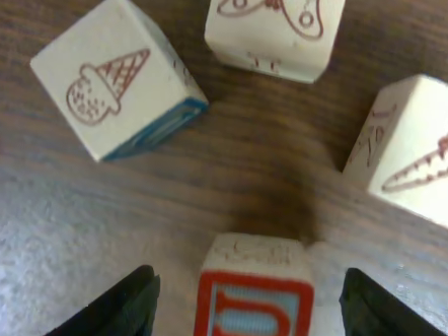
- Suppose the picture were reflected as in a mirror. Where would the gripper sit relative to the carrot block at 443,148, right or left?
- right
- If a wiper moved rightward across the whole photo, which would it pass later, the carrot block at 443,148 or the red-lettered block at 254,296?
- the carrot block
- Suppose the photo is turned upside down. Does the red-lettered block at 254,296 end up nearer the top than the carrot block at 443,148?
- yes
